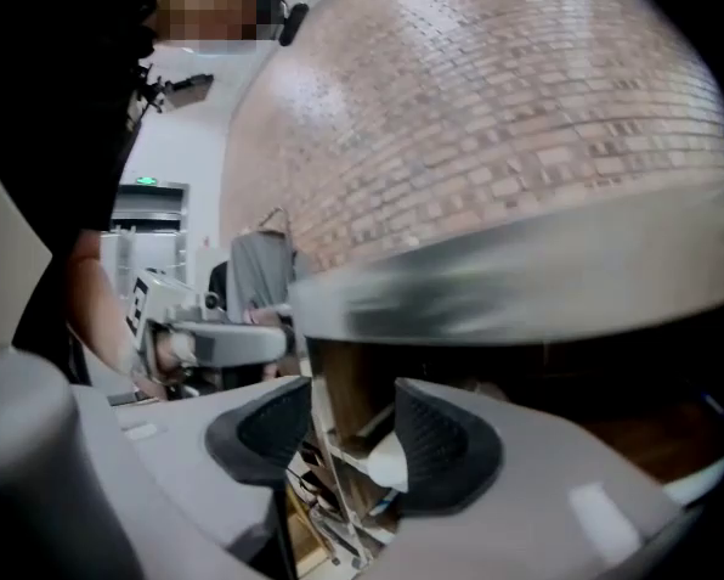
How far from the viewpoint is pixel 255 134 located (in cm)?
147.7

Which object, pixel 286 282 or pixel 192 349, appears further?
pixel 286 282

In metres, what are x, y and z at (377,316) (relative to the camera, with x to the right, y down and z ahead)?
(0.014, 0.025, 0.167)

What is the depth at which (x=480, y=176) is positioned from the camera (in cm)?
46.6

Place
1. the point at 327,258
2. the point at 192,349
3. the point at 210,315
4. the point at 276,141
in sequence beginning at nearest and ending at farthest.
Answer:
the point at 192,349, the point at 210,315, the point at 327,258, the point at 276,141

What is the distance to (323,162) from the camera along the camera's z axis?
2.835 ft

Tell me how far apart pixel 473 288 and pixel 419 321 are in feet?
0.16

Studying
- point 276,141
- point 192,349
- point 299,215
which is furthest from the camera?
point 276,141

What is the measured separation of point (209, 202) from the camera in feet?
7.46

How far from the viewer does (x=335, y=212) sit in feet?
2.75

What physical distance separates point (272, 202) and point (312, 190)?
50.0 cm

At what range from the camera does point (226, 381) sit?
136mm

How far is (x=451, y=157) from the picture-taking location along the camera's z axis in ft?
1.67

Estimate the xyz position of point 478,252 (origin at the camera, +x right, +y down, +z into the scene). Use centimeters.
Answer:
(7.6, -2.4, 10.8)

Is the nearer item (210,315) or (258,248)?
(210,315)

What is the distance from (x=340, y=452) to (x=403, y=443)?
0.27m

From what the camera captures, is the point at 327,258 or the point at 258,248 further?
the point at 327,258

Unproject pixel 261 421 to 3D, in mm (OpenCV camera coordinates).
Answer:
(-38, 50, 55)

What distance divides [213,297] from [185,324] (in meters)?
0.08

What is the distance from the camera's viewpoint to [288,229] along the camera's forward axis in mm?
733

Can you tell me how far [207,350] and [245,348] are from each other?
0.111 ft

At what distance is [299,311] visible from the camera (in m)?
0.26

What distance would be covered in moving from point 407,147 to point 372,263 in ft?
2.27
